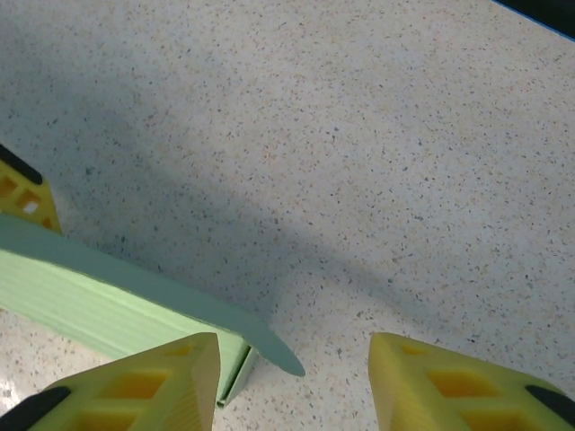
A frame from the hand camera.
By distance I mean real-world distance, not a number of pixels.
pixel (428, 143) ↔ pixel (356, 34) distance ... 14.3 cm
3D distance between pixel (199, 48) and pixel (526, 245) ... 35.4 cm
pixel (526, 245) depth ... 29.3 cm
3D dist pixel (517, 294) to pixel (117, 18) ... 45.9 cm
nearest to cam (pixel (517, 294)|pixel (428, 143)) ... Pixel (517, 294)
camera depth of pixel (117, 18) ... 36.3 cm
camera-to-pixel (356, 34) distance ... 36.7 cm
